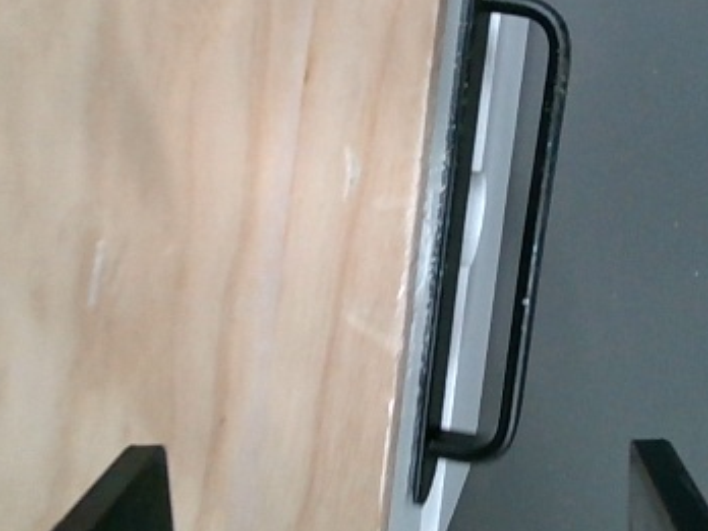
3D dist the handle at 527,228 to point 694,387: 0.216 m.
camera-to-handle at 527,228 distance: 0.260 m.
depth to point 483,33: 0.251 m.
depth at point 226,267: 0.242 m.
